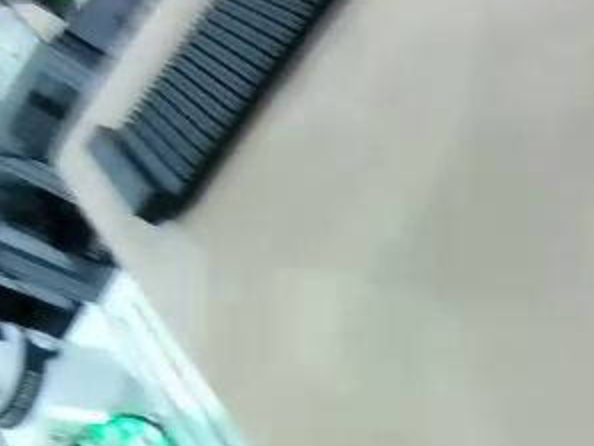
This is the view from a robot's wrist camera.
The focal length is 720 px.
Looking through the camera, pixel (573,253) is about 421 mm away.
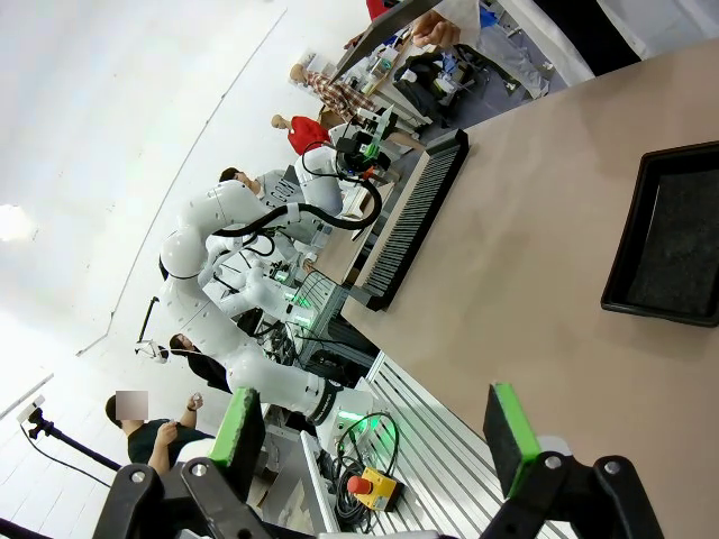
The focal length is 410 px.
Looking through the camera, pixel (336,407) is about 999 mm away.
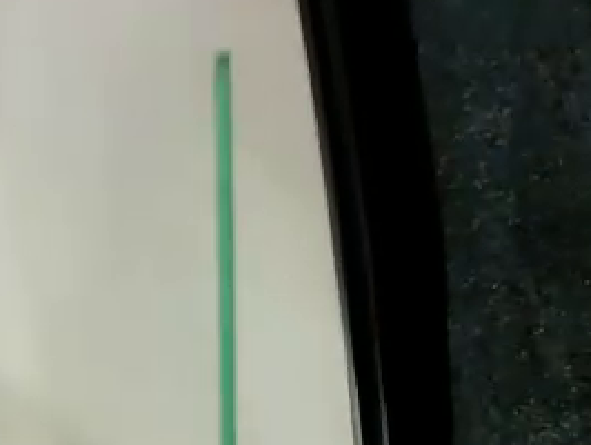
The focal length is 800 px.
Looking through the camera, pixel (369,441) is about 209 mm away.
